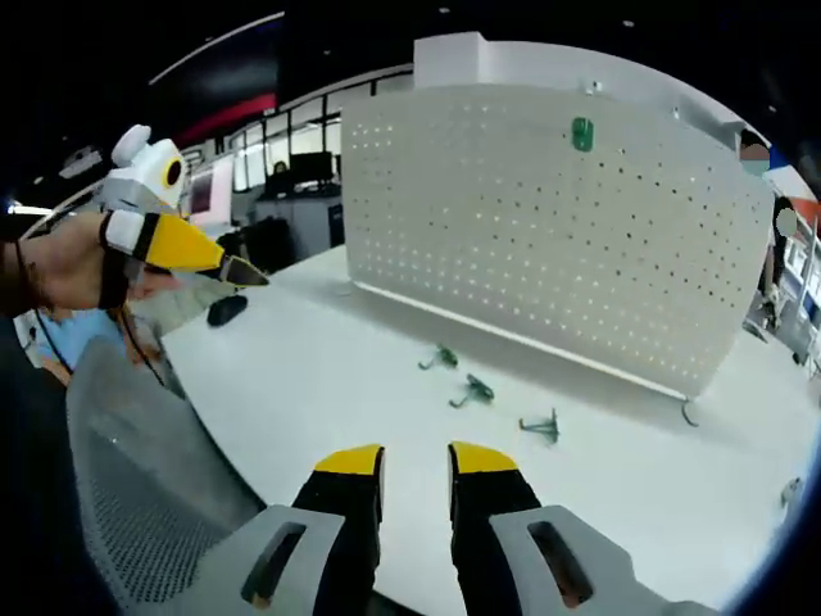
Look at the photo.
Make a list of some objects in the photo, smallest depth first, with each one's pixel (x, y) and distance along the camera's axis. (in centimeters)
white pegboard: [609, 234]; 26.2 cm
green pegboard hook: [549, 427]; 26.6 cm
green pegboard hook: [476, 389]; 32.2 cm
green pegboard hook: [445, 356]; 37.4 cm
black computer mouse: [220, 313]; 42.6 cm
black office chair: [267, 243]; 232.5 cm
black computer monitor: [279, 184]; 241.5 cm
black computer monitor: [309, 167]; 253.5 cm

